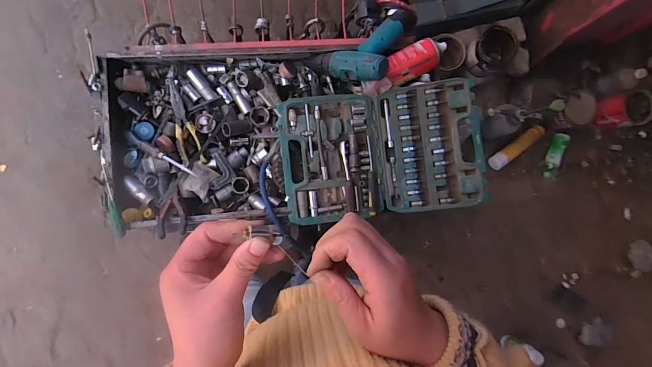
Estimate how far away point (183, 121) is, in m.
0.686
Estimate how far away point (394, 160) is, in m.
0.613
